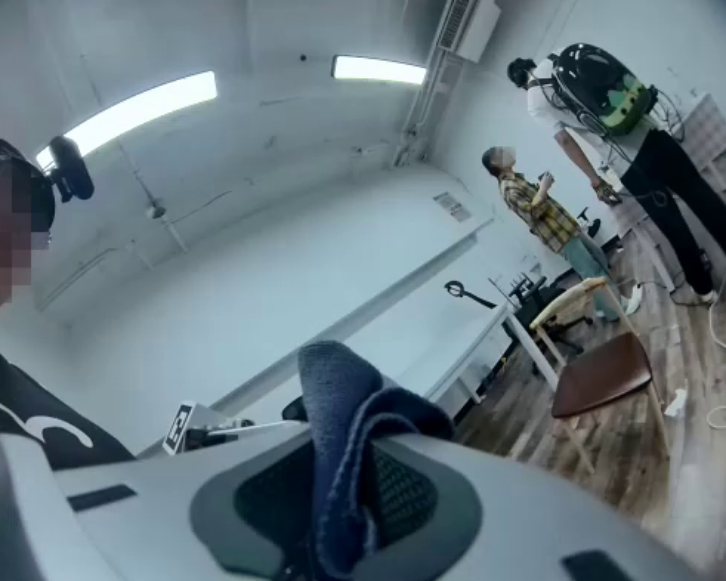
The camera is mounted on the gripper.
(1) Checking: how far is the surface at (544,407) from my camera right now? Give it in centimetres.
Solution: 114 cm
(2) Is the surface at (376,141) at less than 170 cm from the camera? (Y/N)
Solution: N
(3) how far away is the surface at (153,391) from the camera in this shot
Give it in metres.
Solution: 1.20 m
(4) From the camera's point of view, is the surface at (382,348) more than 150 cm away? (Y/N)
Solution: Y
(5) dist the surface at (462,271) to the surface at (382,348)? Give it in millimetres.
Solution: 1474 mm
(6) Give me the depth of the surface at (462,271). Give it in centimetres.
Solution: 267 cm
